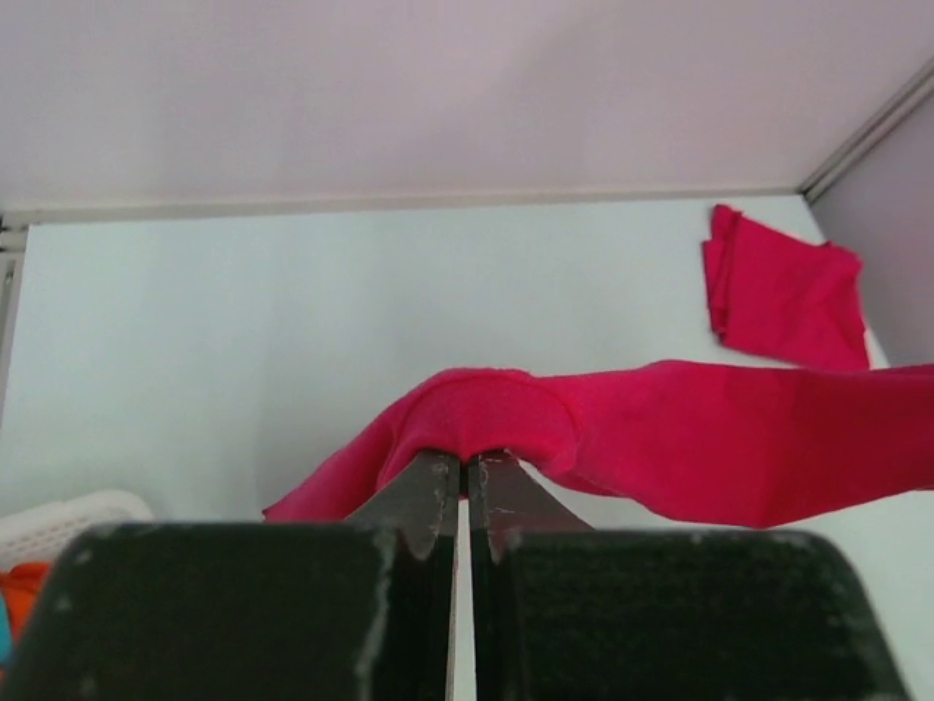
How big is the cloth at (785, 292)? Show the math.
True span ≈ 21.8 cm
Edges: (705, 270), (861, 314)
Span in the image = √((861 - 705)² + (314 - 270)²) = 162 px
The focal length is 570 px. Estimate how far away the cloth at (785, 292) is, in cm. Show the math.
Depth = focal length · true span / span in the image = 570 · 21.8 / 162 = 76.7 cm
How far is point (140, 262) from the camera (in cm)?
66.7
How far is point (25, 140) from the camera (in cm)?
58.7
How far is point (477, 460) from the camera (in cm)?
10.6
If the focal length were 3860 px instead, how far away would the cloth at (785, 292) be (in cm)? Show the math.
Depth = focal length · true span / span in the image = 3860 · 21.8 / 162 = 519.4 cm
